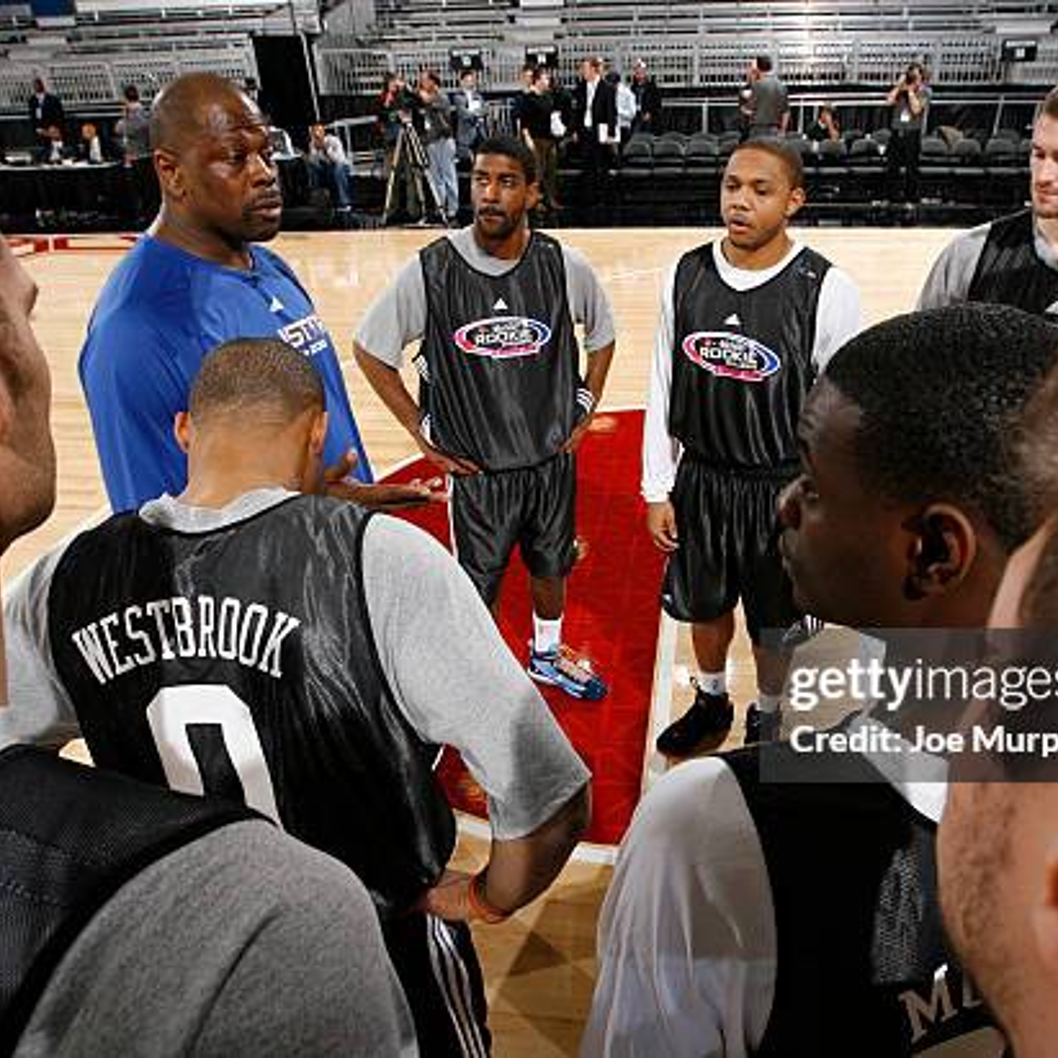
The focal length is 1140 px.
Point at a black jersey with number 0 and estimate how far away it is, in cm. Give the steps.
Position in the image: (250, 683)
Edges: (86, 534), (446, 858)
Span in pixels = sqrt((446 - 86)^2 + (858 - 534)^2) = 484 px
Physical span ≈ 65.7 cm
Depth = focal length * physical span / span in pixels = 1140 * 65.7 / 484 = 154.7 cm
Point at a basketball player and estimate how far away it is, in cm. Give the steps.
Position in the image: (734, 428)
Edges: (698, 752), (765, 140)
Span in pixels = sqrt((765 - 698)^2 + (752 - 140)^2) = 616 px
Physical span ≈ 150.3 cm
Depth = focal length * physical span / span in pixels = 1140 * 150.3 / 616 = 278.2 cm
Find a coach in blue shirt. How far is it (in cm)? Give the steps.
Position in the image: (202, 297)
Edges: (176, 492), (212, 75)
Span in pixels = sqrt((212 - 176)^2 + (492 - 75)^2) = 419 px
Physical span ≈ 86.9 cm
Depth = focal length * physical span / span in pixels = 1140 * 86.9 / 419 = 236.4 cm
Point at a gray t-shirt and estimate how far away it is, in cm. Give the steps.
Position in the image: (408, 644)
Edges: (11, 588), (583, 763)
Span in pixels = sqrt((583 - 11)^2 + (763 - 588)^2) = 598 px
Physical span ≈ 81.0 cm
Depth = focal length * physical span / span in pixels = 1140 * 81.0 / 598 = 154.4 cm
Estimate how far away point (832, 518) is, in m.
1.40
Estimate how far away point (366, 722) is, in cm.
157.1
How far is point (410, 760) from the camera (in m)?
1.62
